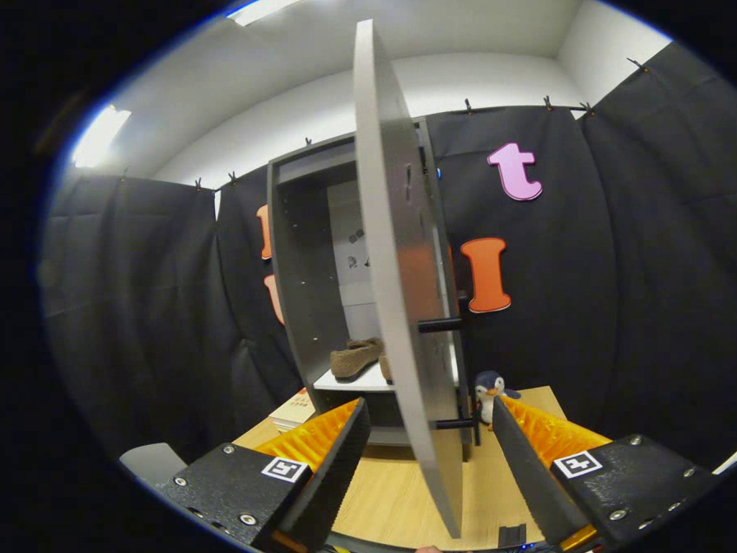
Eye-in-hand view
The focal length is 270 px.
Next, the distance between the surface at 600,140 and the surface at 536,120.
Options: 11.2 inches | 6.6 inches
11.2 inches
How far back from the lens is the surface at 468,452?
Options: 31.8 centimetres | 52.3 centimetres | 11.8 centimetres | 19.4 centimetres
52.3 centimetres
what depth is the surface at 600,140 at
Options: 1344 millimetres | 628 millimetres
628 millimetres
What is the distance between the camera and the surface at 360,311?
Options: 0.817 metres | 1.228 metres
0.817 metres
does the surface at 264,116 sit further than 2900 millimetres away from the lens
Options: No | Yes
No
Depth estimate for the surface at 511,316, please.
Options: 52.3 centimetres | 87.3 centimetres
87.3 centimetres
